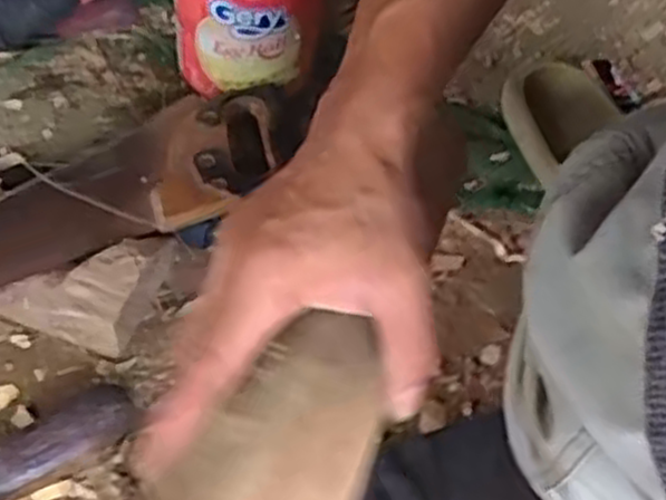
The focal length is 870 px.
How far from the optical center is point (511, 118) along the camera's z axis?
0.786 metres

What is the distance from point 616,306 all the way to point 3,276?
1.708 ft

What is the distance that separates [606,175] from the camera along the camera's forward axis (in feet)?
0.800

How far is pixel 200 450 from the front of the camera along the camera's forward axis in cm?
30.8

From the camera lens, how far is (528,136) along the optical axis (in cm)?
77.4

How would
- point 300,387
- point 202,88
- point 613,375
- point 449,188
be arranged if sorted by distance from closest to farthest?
point 613,375
point 300,387
point 449,188
point 202,88

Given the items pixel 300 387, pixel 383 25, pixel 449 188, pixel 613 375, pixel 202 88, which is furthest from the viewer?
pixel 202 88

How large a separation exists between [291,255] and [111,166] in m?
0.417

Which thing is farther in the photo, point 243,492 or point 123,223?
point 123,223

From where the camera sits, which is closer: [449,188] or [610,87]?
[449,188]

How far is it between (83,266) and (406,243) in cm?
34.7

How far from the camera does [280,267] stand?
0.332 m

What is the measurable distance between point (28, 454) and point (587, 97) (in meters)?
0.566

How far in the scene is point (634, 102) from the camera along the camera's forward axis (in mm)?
837

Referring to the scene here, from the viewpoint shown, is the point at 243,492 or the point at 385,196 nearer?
the point at 243,492

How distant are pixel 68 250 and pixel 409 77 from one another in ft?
1.209

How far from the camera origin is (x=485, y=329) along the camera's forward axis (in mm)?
704

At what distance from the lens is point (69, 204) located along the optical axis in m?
0.659

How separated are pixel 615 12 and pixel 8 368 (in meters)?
0.708

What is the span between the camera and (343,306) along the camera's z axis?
1.126 feet

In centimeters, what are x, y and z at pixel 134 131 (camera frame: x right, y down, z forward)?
(-17.4, -10.4, 75.5)

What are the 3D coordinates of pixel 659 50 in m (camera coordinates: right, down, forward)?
(0.336, -0.205, 0.901)

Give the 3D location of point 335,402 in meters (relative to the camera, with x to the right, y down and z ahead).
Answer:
(0.001, 0.057, 0.325)
